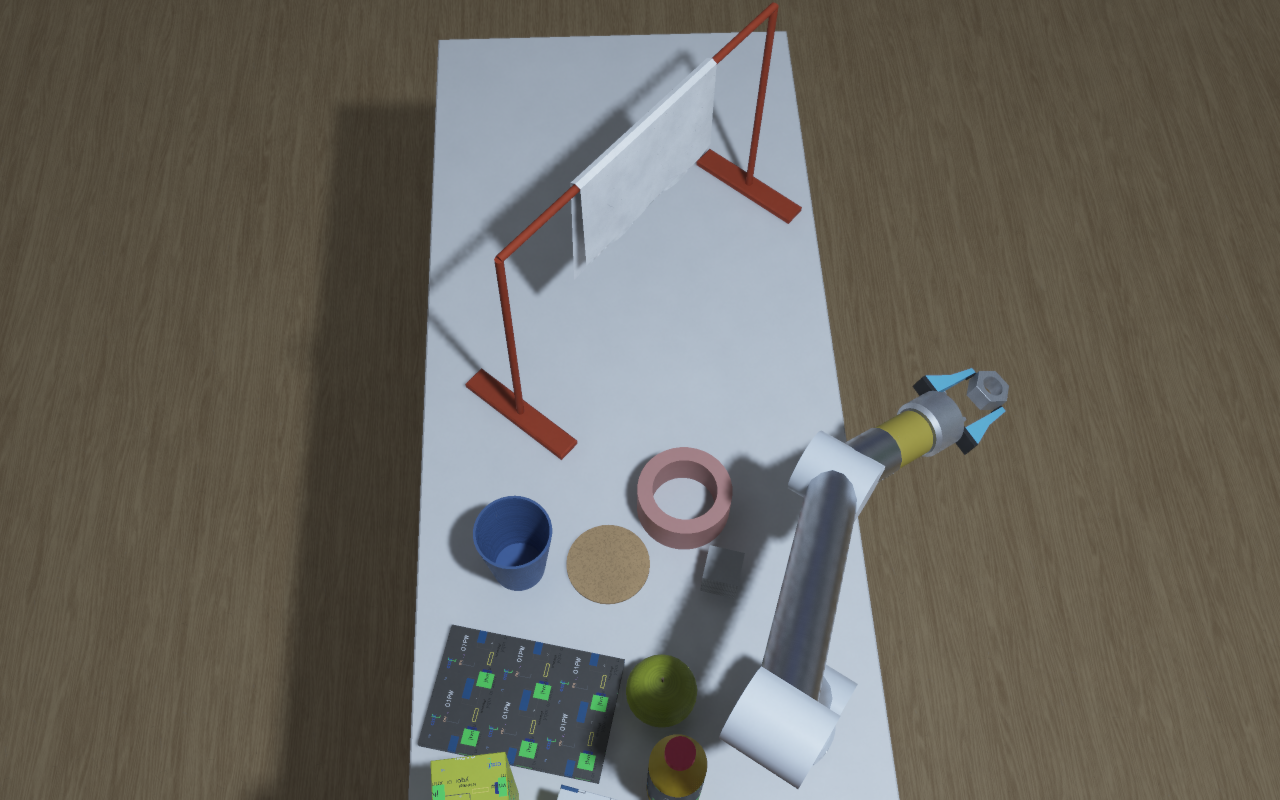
[request] Work out how far the cup at pixel column 514, row 541 is from the camera's viewpoint. In m, please. Round it.
[reply] That's 1.4m.
[request] What's the distance to the nut at pixel column 983, row 395 from the camera position? In m, please. Round it.
[reply] Somewhere near 1.4m.
[request] What is the depth value of the bottle at pixel column 676, row 769? In m, please. Round it.
[reply] 1.2m from the camera.
[request] what is distance between the point at column 802, row 215 and the nut at pixel column 983, row 395
In m, please. Round it.
[reply] My estimate is 0.4m.
[request] Would you say the point at column 807, row 428 sits under 0.66m away from the camera?
[reply] no
[request] Find the real distance, not the image one, between the cup at pixel column 514, row 541 and the point at column 110, row 418. In m, please. Round it.
[reply] Estimated: 1.5m.
[request] Which is at a greater distance from the camera, the point at column 1251, row 758 or the point at column 406, row 88?
[reply] That's the point at column 406, row 88.
